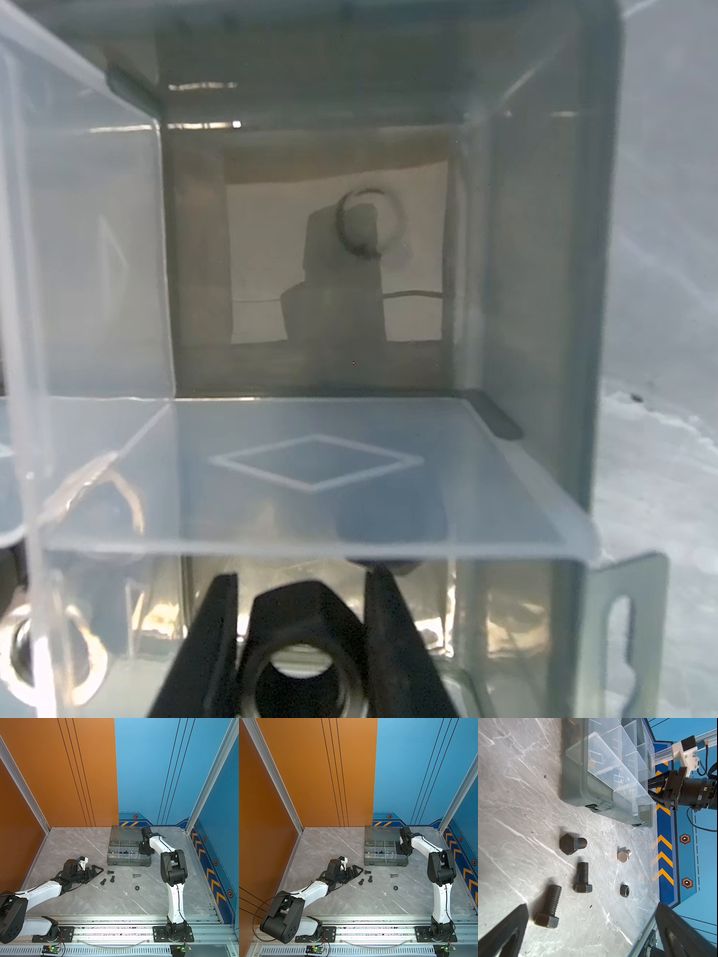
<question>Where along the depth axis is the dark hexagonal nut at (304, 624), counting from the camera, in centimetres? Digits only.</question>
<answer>7.9</answer>
